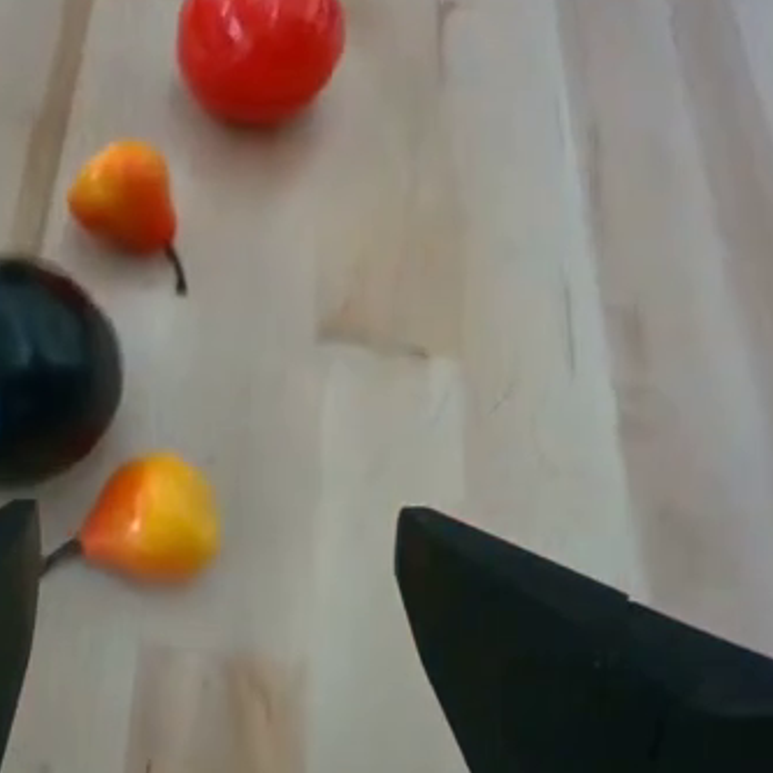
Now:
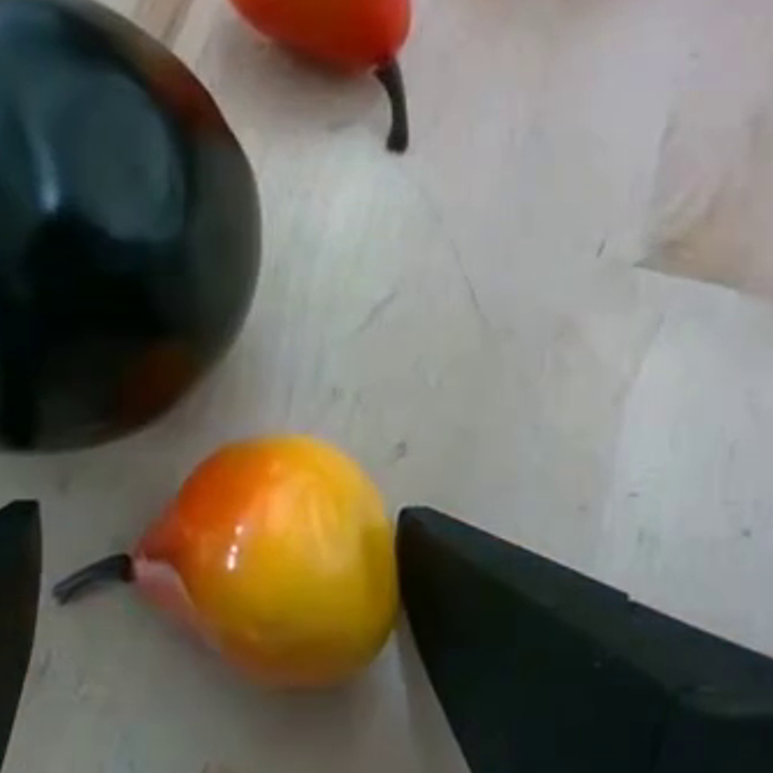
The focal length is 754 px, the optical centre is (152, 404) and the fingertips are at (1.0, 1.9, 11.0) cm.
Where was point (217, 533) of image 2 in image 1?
[126, 508]
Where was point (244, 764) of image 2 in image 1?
[156, 628]
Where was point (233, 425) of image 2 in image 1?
[122, 453]
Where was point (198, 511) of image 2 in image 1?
[114, 500]
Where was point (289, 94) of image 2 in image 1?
[117, 268]
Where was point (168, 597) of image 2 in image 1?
[103, 552]
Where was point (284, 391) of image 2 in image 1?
[144, 433]
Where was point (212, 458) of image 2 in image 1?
[116, 471]
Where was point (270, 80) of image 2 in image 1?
[105, 261]
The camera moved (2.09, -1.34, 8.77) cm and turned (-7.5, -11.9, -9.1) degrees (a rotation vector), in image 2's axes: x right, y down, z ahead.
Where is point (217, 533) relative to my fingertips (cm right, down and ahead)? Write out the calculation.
Match in image 1: (126, 508)
Lens distortion: small
Without the rotation = (126, 508) rotated by (7.5, 11.9, 9.1) degrees = (275, 416)
Parallax in y = 416 - 533 = -117 px
Pixels from centre = 416 - 404 = 12 px
Depth = (focal length * move down - pixels from centre * move ahead) / parallax = (754 * (-1.34) - 12 * 8.77) / (-117) = (-1010.36 - 105.24) / (-117) = -1115.6 / (-117) = 9.5 cm
Right of the camera = (x - centre x) * depth / focal length = (217 - 152) * 9.5 / 754 = 0.8 cm
Down from the camera = (y - centre y) * depth / focal length = (533 - 404) * 9.5 / 754 = 1.6 cm
From the fingertips = (right, down, depth) - fingertips = (0.8, 1.6, 9.5) - (1.0, 1.9, 11.0) = (-0.2, -0.3, -1.5) cm
Is that point where the fingertips would close? yes
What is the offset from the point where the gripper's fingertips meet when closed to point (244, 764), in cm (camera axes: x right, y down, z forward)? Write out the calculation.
Match in image 1: (156, 628)
Lens distortion: small
Without the rotation = (156, 628) rotated by (7.5, 11.9, 9.1) degrees = (284, 537)
Parallax in y = 537 - 764 = -227 px
Pixels from centre = 537 - 404 = 133 px
Depth = (focal length * move down - pixels from centre * move ahead) / parallax = (754 * (-1.34) - 133 * 8.77) / (-227) = (-1010.36 - 1166.41) / (-227) = -2176.77 / (-227) = 9.6 cm
Right of the camera = (x - centre x) * depth / focal length = (244 - 152) * 9.6 / 754 = 1.2 cm
Down from the camera = (y - centre y) * depth / focal length = (764 - 404) * 9.6 / 754 = 4.6 cm
From the fingertips = (right, down, depth) - fingertips = (1.2, 4.6, 9.6) - (1.0, 1.9, 11.0) = (0.2, 2.7, -1.4) cm
Is that point where the fingertips would close? no
